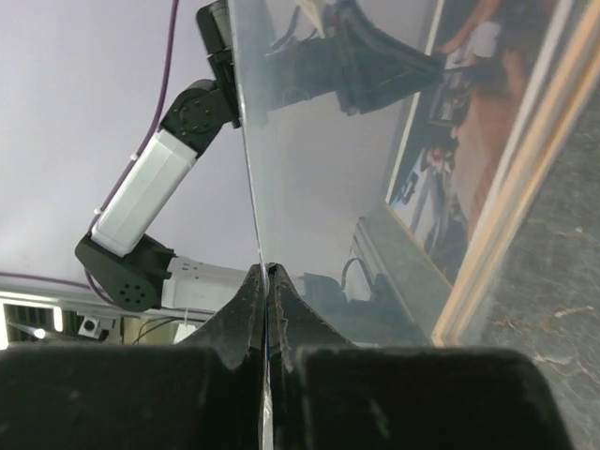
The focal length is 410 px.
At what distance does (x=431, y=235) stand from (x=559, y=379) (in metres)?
0.257

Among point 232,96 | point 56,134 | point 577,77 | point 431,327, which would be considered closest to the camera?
point 577,77

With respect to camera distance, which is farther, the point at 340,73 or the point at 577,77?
the point at 340,73

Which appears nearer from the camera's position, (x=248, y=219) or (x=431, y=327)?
(x=431, y=327)

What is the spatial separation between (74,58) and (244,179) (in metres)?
0.394

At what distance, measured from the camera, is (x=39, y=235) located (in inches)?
34.00

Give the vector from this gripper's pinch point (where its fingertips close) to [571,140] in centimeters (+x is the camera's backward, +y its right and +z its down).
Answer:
(-17.8, 22.1, -8.3)

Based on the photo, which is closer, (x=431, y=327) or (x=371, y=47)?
(x=371, y=47)

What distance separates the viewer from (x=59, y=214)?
847mm

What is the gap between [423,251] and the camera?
564 mm

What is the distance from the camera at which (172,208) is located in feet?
2.837

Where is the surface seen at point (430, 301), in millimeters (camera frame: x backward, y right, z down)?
(-520, 163, 96)

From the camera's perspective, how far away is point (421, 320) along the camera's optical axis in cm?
53.7

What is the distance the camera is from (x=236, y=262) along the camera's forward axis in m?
0.928

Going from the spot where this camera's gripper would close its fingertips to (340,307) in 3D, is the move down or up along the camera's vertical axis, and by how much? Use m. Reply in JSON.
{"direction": "down", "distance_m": 0.102}

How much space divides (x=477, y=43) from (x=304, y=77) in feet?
0.705

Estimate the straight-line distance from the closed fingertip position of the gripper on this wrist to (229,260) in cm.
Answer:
79.1

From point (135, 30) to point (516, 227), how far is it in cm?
70.2

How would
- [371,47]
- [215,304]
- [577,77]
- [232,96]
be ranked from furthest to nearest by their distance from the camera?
1. [215,304]
2. [232,96]
3. [371,47]
4. [577,77]

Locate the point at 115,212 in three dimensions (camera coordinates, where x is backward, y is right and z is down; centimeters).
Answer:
(-48.2, -22.6, -1.6)

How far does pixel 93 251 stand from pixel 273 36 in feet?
1.102

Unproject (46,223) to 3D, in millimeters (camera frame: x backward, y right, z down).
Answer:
(-853, -560, -3)

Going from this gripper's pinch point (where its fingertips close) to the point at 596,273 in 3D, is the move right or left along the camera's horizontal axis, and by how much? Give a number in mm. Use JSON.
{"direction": "right", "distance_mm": 214}

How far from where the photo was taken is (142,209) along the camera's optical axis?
48.2 cm

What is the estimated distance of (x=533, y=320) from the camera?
1.114ft

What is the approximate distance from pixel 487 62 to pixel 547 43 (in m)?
0.098

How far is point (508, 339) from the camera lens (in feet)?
1.160
